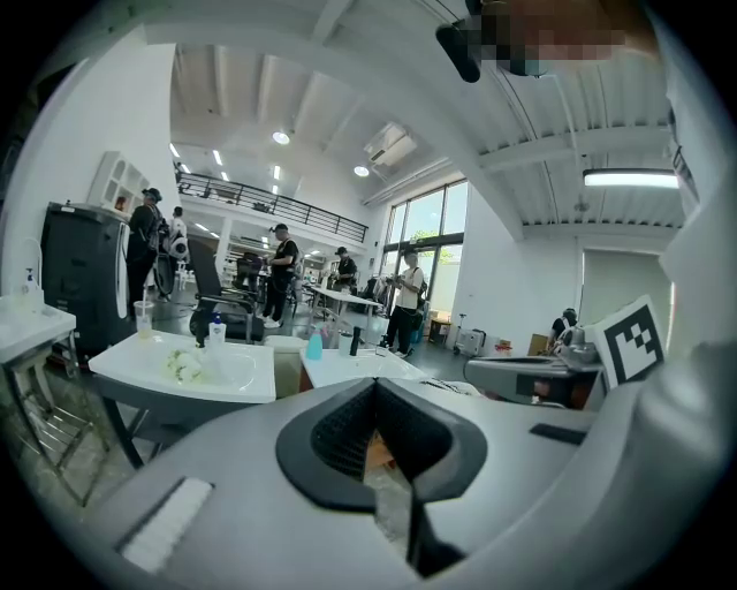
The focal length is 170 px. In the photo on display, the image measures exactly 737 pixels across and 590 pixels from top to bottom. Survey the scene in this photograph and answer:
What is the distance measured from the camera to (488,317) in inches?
116.59

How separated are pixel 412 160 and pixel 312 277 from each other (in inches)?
237.23

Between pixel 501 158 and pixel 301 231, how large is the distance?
6.00m

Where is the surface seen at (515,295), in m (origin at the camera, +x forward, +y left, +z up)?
(2.597, -2.593, -0.042)

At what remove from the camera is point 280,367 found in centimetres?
101.0

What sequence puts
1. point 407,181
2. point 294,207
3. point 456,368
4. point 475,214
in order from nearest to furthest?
point 456,368
point 475,214
point 407,181
point 294,207

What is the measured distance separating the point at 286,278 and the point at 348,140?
5356 millimetres

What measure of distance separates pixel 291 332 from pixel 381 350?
192.5 cm

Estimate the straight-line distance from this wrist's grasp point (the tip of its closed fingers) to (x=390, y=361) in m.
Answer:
1.00

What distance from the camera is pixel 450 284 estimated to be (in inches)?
159.62

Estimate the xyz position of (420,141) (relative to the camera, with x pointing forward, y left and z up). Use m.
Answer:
(3.899, -1.421, 4.316)

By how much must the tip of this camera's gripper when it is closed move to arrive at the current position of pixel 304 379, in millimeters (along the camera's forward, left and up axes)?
(707, 351, -396)

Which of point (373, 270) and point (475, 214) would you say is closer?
point (475, 214)

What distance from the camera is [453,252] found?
4109 mm

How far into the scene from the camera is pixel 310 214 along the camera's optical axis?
6.05m

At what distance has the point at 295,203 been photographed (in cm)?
576.3

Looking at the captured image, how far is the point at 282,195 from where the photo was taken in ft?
18.33

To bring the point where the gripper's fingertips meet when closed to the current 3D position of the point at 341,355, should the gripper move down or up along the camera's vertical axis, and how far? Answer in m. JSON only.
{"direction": "down", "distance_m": 0.307}

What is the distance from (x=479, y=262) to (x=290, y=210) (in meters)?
6.18

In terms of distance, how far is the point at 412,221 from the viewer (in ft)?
18.01

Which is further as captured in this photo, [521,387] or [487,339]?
[487,339]

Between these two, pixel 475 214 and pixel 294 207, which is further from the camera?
pixel 294 207

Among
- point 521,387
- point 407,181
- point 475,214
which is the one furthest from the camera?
point 407,181

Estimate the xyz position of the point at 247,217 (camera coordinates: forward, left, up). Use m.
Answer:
(4.870, 4.163, 2.566)

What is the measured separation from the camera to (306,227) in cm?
586.3

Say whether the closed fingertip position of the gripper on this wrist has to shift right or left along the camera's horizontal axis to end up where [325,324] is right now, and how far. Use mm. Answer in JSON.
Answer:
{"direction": "left", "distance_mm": 921}

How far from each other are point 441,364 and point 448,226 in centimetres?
359.5
